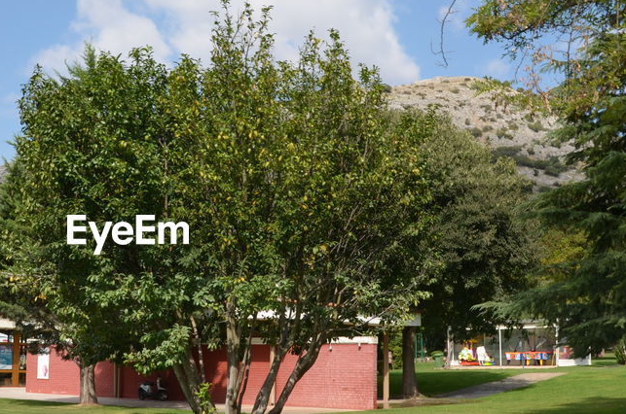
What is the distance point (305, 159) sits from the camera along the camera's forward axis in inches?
631

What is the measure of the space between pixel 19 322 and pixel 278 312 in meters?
15.1

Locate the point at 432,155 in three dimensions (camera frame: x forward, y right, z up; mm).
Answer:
(29172, 3793, 1660)

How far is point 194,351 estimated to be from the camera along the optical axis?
25175mm

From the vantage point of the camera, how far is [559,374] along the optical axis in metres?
44.7

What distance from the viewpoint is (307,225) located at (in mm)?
16411

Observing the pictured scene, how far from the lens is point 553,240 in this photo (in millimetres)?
60238

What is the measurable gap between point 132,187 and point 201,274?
205 cm

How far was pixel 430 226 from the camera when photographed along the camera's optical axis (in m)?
19.0

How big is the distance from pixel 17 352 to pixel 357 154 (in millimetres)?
31777

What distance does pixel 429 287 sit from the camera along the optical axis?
31.0 metres

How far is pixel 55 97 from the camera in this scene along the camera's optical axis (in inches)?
661

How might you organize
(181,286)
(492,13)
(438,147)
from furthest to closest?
(438,147), (181,286), (492,13)

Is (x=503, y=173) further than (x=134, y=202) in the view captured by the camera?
Yes

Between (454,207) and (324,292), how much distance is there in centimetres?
1267

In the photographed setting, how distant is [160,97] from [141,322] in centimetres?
419

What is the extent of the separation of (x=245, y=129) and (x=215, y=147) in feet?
2.11

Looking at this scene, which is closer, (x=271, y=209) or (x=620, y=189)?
(x=271, y=209)

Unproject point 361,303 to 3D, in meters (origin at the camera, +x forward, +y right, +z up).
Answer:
(17.59, 0.94, -1.90)

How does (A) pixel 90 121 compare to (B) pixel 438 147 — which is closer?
(A) pixel 90 121

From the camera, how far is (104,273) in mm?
15680

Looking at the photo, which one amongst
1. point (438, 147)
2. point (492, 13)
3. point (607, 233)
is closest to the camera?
point (492, 13)

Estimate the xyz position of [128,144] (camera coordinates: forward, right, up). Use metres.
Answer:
(15.68, -3.30, 1.12)
